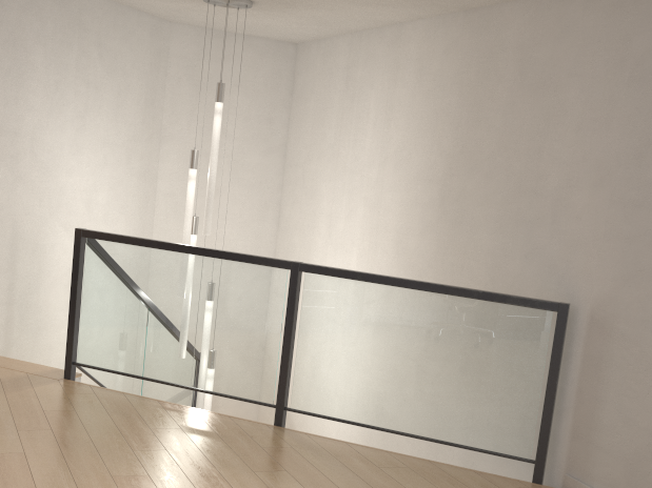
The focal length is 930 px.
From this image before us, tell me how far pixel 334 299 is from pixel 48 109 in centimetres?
301

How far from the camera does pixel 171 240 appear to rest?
345 inches

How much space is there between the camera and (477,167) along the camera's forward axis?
19.7 feet

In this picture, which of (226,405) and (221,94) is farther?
(226,405)

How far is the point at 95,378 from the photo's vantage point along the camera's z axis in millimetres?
6424

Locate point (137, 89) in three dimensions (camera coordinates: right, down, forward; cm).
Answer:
(-163, -133, 816)

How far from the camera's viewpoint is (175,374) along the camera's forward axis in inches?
230

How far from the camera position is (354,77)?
7.79 m

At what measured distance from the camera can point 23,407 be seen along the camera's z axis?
17.7ft

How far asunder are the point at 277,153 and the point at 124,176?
1.61 meters

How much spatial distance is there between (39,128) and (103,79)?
2.90 feet

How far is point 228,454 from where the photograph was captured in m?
4.93

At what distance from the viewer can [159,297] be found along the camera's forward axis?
5871mm

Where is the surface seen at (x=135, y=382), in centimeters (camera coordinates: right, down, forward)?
(-142, 103, 692)

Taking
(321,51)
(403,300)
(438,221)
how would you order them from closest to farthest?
(403,300) → (438,221) → (321,51)

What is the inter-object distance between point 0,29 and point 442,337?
12.3ft

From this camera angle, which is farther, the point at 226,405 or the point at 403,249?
the point at 226,405

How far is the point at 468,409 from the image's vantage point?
5174mm

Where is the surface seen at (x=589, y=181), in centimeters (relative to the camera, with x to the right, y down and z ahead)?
(140, -33, 500)

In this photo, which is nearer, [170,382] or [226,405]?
[170,382]

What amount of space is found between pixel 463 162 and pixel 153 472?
2.90 metres

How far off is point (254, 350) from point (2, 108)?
2.63m

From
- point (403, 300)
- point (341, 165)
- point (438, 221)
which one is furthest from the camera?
point (341, 165)
